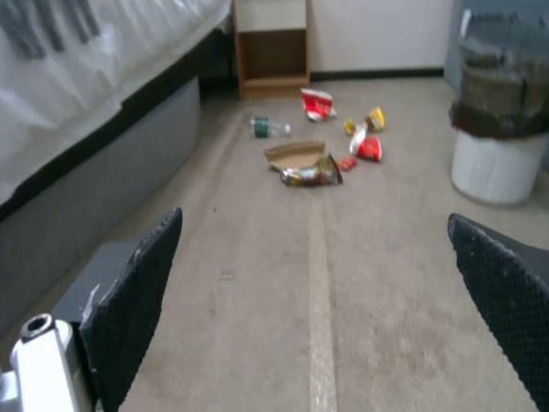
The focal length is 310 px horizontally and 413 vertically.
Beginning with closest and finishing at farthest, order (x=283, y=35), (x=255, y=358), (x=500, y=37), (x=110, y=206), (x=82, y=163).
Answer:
(x=255, y=358), (x=82, y=163), (x=110, y=206), (x=500, y=37), (x=283, y=35)

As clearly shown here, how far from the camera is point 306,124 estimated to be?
1.435m

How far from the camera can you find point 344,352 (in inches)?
21.10

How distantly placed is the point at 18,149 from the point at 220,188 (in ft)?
1.893

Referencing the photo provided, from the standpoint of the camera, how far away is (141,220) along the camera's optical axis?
898mm

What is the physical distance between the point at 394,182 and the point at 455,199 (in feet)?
0.566

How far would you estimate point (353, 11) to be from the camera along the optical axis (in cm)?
187.2

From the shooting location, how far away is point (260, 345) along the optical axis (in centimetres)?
55.6

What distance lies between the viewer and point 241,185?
102.6cm

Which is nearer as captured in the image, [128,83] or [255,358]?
[255,358]

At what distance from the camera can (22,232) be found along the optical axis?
2.057ft

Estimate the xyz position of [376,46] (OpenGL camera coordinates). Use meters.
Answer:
(0.620, 0.731, -1.930)

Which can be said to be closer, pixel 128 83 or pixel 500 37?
pixel 128 83

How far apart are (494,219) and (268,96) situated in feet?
4.130

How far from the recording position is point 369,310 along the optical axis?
60.2cm

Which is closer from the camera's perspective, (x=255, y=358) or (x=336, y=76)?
(x=255, y=358)

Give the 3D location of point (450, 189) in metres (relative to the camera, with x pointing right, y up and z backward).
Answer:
(0.520, 0.036, -0.928)

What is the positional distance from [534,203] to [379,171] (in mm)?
417

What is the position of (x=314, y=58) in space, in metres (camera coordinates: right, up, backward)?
(0.252, 0.694, -1.998)

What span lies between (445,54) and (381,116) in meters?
0.920

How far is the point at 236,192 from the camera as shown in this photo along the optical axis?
3.248ft

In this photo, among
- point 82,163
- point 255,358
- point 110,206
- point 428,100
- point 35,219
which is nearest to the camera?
point 255,358

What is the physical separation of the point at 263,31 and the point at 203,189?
922mm
